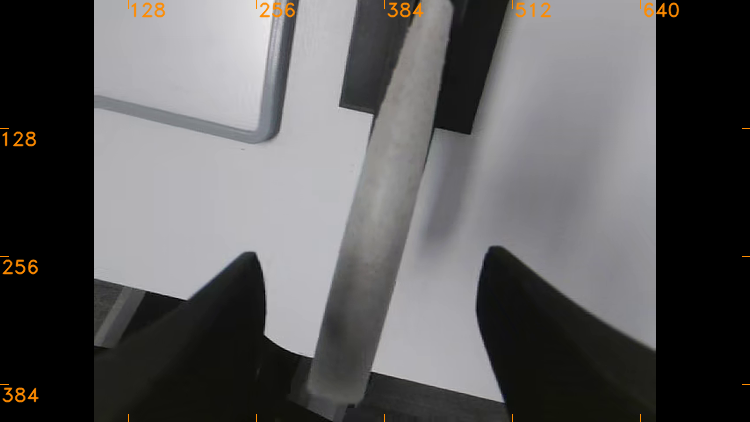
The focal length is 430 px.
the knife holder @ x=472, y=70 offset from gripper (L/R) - right: 2 inches
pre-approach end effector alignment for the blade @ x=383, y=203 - right: 0 inches, up: 1 inch
